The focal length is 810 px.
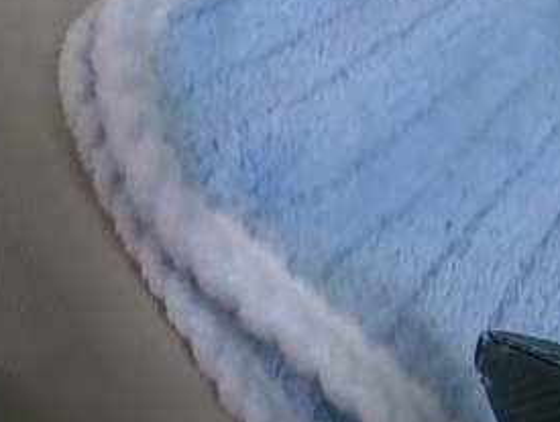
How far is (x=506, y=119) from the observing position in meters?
0.147

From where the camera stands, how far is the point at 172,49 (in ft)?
0.367

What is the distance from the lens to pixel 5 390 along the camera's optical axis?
0.094m

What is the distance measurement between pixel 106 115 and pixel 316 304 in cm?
3.7

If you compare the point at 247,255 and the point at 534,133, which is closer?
the point at 247,255

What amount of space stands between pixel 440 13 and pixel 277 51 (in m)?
0.036

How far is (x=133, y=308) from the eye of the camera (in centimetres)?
10.7

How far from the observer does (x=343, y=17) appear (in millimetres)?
133

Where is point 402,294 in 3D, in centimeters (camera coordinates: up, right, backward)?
(-1.2, 1.7, -11.6)

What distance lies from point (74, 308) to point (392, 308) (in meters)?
0.043

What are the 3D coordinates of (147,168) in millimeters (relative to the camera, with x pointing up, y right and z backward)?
(6, -17, -104)

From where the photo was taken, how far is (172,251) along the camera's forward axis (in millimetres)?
104

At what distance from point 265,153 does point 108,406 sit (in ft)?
0.134

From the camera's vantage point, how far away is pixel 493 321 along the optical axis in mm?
123

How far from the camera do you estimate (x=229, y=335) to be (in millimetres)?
105

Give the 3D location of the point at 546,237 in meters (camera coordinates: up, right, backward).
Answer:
(-0.005, 0.042, -0.138)

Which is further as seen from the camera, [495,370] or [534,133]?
[534,133]

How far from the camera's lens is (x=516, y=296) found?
5.03 inches

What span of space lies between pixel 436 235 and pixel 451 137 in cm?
2.0
